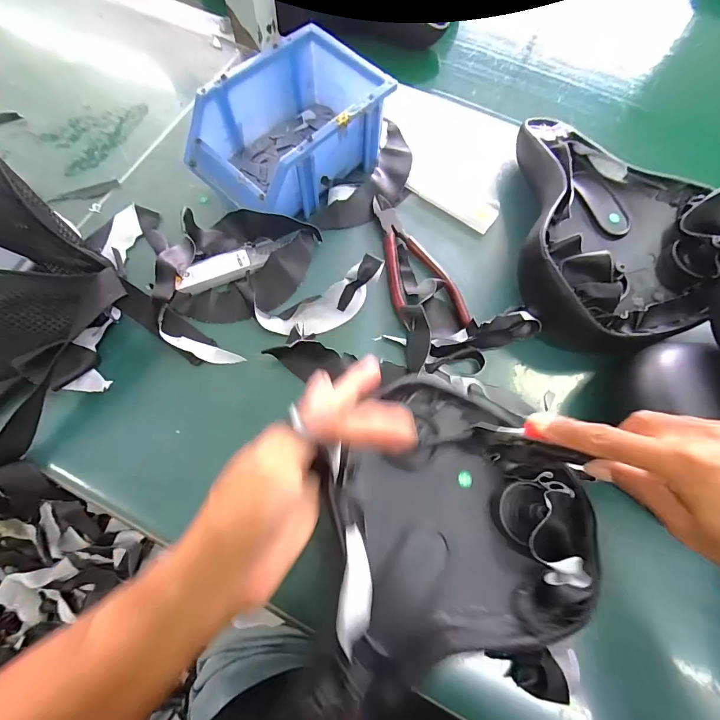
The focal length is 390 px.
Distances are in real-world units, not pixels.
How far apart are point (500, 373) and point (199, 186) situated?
35.7 cm

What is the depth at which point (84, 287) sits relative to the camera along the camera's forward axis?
0.31m

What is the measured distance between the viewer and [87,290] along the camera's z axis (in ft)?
1.01

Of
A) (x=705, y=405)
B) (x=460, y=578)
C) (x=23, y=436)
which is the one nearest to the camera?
(x=460, y=578)

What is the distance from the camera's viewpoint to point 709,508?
184 mm

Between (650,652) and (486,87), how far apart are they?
0.63m

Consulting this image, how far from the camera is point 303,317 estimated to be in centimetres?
35.0

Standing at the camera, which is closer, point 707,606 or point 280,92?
point 707,606

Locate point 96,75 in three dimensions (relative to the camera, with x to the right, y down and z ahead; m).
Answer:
(-0.316, -0.341, 0.466)

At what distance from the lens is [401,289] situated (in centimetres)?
36.4

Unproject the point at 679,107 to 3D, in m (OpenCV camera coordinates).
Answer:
(0.642, -0.507, 0.781)

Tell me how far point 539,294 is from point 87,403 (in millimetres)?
390

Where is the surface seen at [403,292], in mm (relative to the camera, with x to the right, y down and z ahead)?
(41, -63, 365)

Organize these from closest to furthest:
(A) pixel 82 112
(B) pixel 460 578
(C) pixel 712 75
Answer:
(B) pixel 460 578 → (A) pixel 82 112 → (C) pixel 712 75

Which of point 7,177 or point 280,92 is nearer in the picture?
point 7,177

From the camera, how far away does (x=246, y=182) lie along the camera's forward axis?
35.5 centimetres

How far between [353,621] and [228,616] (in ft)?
0.24

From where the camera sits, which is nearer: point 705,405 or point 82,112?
point 705,405

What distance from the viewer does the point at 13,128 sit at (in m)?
0.44

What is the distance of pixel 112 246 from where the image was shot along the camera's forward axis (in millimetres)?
371

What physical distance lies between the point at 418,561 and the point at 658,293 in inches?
11.80

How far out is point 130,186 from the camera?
1.335ft

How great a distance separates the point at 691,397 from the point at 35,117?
701 millimetres
